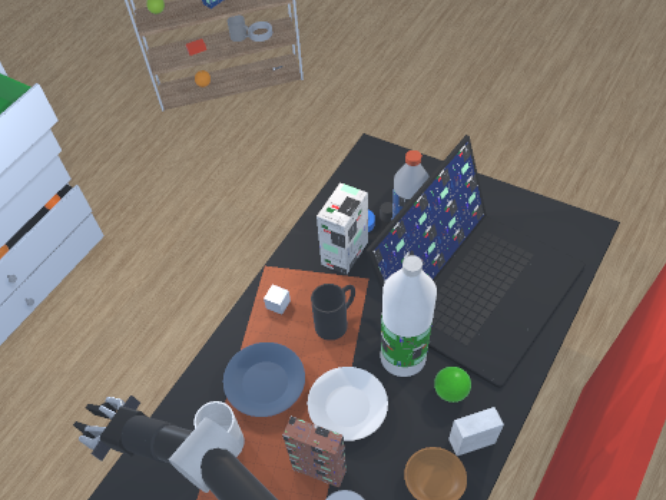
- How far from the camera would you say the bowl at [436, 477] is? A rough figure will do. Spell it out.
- Four feet
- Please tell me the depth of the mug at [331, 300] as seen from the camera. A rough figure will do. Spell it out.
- Four feet
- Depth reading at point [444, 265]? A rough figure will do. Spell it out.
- Five feet
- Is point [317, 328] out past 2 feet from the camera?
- Yes
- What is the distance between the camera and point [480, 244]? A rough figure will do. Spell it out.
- Five feet
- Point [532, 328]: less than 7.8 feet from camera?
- Yes
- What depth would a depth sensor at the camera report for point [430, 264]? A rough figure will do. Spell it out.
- Four feet
